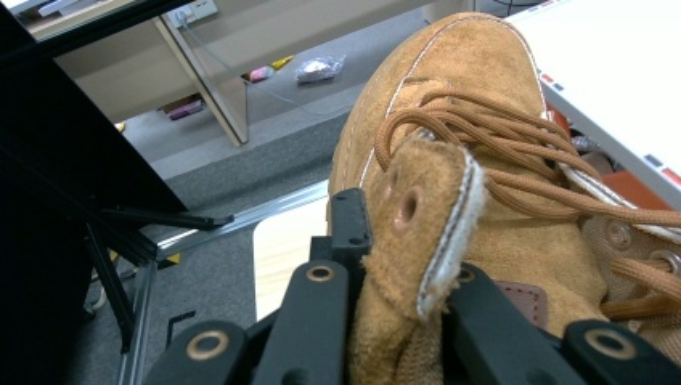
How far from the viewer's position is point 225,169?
1.687 metres

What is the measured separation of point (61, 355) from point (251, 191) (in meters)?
0.845

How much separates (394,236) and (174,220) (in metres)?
1.427

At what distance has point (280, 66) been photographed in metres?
2.224

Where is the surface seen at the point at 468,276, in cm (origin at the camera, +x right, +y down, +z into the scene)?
(2.8, 1.8, 7.5)

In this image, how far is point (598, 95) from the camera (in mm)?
236

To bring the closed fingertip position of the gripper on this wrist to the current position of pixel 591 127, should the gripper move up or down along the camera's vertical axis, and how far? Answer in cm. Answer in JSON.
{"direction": "up", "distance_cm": 4.9}

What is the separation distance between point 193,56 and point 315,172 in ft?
2.275

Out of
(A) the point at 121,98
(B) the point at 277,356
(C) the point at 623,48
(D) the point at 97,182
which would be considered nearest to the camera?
(B) the point at 277,356

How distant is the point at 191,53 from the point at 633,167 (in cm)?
155.1

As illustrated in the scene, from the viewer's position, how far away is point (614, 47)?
0.265 m

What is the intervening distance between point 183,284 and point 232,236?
245 millimetres

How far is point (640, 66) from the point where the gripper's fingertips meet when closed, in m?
0.261

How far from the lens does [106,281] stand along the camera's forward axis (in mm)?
1187

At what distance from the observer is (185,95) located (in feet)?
5.133

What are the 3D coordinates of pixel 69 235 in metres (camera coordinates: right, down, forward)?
(-0.935, 0.147, 1.193)

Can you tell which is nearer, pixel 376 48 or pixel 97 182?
pixel 97 182

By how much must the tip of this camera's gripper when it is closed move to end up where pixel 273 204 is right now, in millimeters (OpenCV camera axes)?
(-282, 41, 1316)

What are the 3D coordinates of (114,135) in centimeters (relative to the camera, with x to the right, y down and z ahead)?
(-70.7, -17.9, 108.4)

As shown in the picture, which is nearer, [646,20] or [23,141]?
[646,20]

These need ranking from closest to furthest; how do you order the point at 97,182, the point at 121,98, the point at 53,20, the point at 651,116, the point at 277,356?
the point at 277,356 < the point at 651,116 < the point at 97,182 < the point at 53,20 < the point at 121,98

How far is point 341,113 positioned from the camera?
67.66 inches

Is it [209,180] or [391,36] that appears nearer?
[209,180]

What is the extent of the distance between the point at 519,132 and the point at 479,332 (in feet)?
0.420

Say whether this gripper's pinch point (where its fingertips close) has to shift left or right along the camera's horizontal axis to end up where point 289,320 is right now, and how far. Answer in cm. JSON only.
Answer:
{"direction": "left", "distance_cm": 1.8}

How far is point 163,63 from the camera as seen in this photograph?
144.3 cm

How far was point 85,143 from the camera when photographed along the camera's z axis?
1.063 meters
